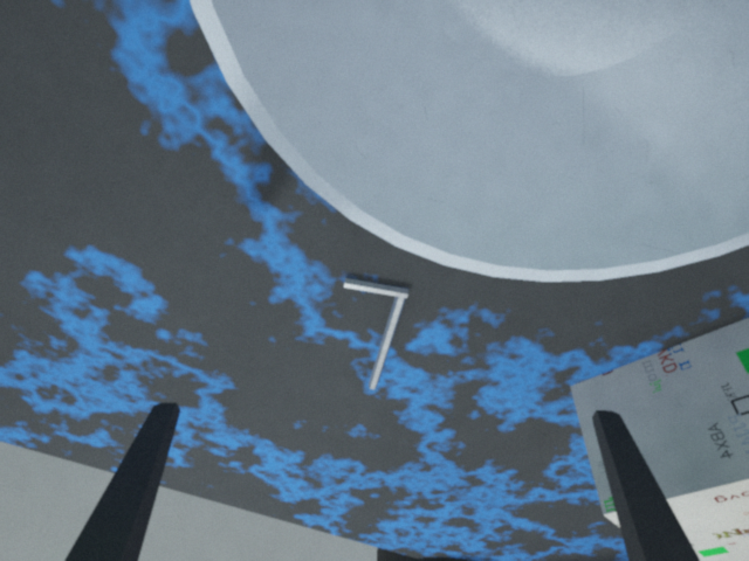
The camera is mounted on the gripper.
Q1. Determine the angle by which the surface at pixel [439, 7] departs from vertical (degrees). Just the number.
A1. 90

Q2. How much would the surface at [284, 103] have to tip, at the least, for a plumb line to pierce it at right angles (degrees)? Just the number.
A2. 67

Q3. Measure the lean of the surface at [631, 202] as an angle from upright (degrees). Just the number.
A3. 31

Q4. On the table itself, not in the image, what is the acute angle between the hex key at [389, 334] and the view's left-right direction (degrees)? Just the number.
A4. 79

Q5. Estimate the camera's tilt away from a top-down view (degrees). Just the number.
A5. 44

